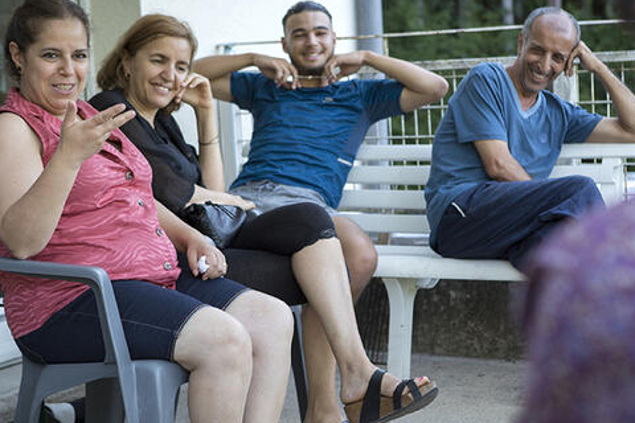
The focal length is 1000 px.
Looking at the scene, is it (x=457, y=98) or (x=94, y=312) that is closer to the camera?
(x=94, y=312)

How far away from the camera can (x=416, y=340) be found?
407cm

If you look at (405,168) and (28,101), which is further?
(405,168)

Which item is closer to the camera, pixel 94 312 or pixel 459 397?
pixel 94 312

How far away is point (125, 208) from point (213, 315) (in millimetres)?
356

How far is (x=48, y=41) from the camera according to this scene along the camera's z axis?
2.36m

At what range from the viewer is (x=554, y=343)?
63cm

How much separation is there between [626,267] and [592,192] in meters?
2.47

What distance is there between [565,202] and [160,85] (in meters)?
1.25

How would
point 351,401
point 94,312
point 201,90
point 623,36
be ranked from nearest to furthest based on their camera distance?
point 94,312 < point 351,401 < point 201,90 < point 623,36

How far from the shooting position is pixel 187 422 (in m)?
3.28

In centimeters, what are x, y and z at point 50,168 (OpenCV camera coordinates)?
(-54, -9, 201)

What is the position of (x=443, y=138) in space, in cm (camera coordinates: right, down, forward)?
(43, -25, 338)

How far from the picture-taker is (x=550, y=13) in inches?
131

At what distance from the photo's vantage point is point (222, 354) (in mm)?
2155

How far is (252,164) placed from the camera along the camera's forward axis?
12.2ft

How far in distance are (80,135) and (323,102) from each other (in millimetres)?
1780

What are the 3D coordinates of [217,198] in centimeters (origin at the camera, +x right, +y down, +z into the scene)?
(-30, -4, 299)

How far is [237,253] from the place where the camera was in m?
2.79

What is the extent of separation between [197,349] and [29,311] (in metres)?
0.39

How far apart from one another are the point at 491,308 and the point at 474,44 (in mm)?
13531

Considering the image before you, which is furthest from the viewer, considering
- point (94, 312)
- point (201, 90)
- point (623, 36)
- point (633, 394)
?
point (623, 36)

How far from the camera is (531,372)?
0.66 metres
